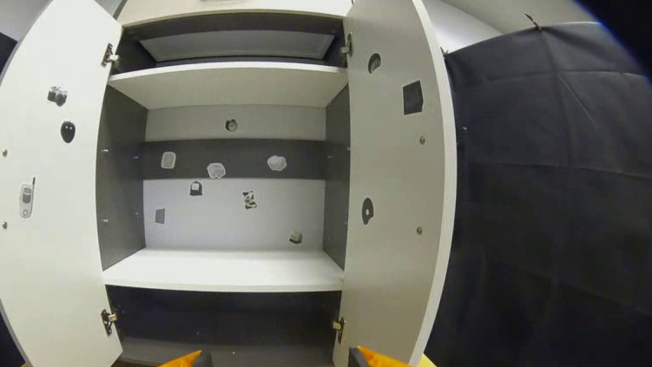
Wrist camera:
the spot at (166, 224) depth from viewpoint:
63.0 centimeters
depth reading for the spot at (119, 159):
48.6 centimeters
the spot at (90, 113) depth (from camera):
34.7 centimeters
depth at the spot at (140, 361):
35.0 centimeters
